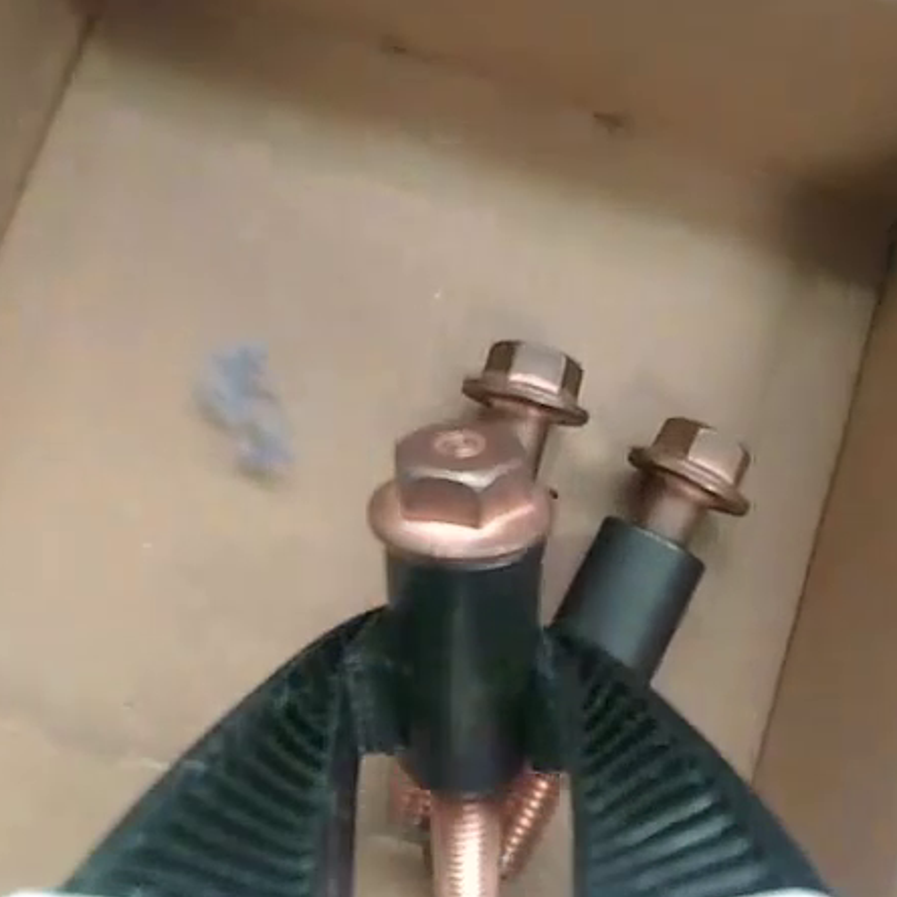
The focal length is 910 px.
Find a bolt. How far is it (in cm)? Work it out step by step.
Position in the image: (528, 384)
Edge pixels: (489, 351), (564, 425)
Size in the image = √((564 - 489)² + (425 - 351)²) = 105 px
Physical size ≈ 1.7 cm
Depth = focal length · physical size / size in the image = 910 · 1.7 / 105 = 14.7 cm
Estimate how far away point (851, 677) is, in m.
0.13
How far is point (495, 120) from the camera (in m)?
0.16
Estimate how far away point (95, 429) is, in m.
0.15
